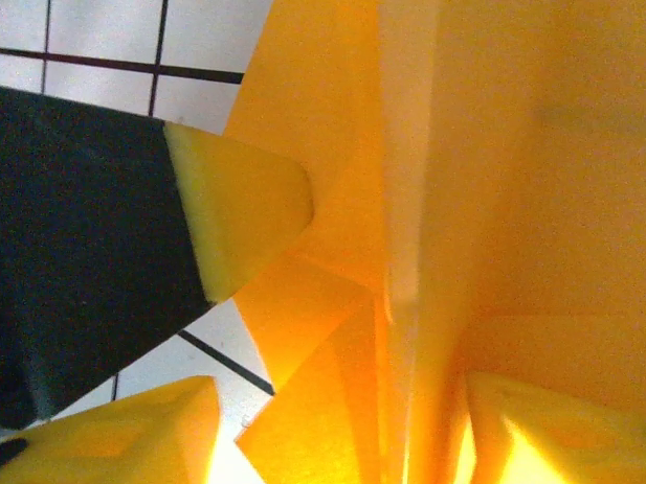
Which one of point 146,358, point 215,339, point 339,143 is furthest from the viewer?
point 146,358

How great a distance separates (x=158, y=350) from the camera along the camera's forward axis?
17.6cm

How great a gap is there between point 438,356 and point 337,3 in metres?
0.095

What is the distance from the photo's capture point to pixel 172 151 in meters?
0.074

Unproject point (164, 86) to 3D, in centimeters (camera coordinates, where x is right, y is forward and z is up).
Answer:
(-6.4, 16.6, 6.3)

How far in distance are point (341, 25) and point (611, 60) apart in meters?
0.064

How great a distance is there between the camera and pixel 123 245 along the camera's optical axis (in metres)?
0.072

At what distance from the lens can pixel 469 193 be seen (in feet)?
0.298

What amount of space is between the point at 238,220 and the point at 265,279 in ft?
0.143

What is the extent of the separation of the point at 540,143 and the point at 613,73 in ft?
0.060

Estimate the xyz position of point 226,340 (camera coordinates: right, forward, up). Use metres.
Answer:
(-0.036, 0.153, -0.036)

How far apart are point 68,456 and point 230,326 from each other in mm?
90

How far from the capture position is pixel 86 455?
64mm

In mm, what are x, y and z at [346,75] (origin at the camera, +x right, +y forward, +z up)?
(6, 110, 44)

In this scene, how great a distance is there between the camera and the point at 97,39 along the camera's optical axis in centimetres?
19.2

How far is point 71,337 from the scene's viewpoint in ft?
0.228

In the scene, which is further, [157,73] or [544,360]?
[157,73]

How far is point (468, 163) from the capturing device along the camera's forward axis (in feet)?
0.294

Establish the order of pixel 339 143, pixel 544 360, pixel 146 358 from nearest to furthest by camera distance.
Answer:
pixel 544 360
pixel 339 143
pixel 146 358

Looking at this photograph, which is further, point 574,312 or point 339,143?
point 339,143

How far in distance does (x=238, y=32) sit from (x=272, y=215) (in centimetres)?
8.5

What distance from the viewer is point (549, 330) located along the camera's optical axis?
9.2 cm

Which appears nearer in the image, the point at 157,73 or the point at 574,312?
the point at 574,312
